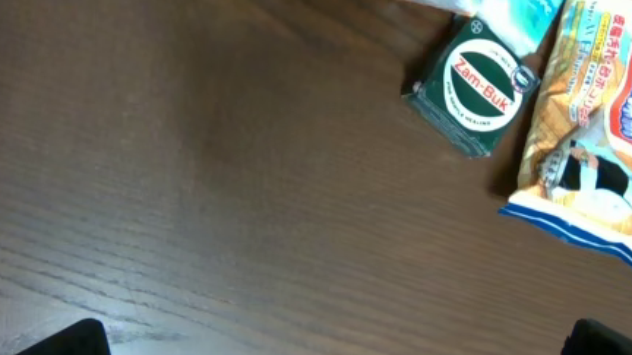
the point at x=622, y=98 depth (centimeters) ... 29.4
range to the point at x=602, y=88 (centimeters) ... 29.3
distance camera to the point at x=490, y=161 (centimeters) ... 31.3
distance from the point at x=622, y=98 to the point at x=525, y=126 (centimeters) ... 6.0
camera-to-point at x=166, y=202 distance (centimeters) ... 26.4
